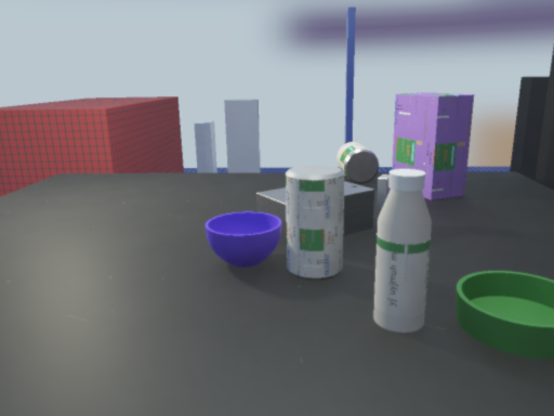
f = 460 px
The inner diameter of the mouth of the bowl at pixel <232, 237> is 88 millimetres.
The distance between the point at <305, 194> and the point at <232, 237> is 101 millimetres.
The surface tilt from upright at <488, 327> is 5 degrees.
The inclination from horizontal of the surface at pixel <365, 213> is 90 degrees.
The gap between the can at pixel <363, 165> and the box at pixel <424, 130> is 31 millimetres.
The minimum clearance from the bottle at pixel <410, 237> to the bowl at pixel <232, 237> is 147 millimetres.
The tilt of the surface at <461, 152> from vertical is 0 degrees.
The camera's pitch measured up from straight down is 74 degrees.
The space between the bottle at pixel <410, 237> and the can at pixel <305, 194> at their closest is 82 millimetres.
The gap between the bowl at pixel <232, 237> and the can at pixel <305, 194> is 12 millimetres.
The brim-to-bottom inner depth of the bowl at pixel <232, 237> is 46 millimetres.
